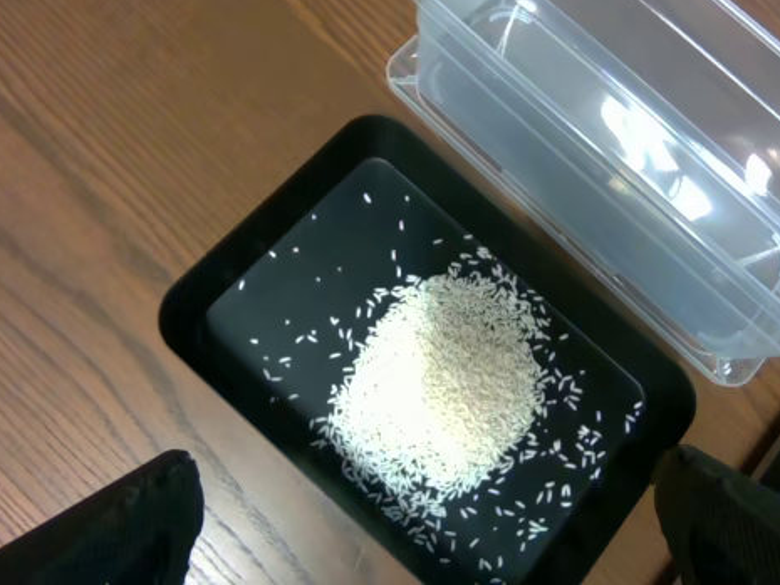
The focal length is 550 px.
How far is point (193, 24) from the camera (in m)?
0.38
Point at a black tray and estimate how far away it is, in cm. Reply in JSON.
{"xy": [378, 163], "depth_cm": 36.8}
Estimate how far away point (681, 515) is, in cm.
8.7
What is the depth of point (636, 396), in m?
0.35
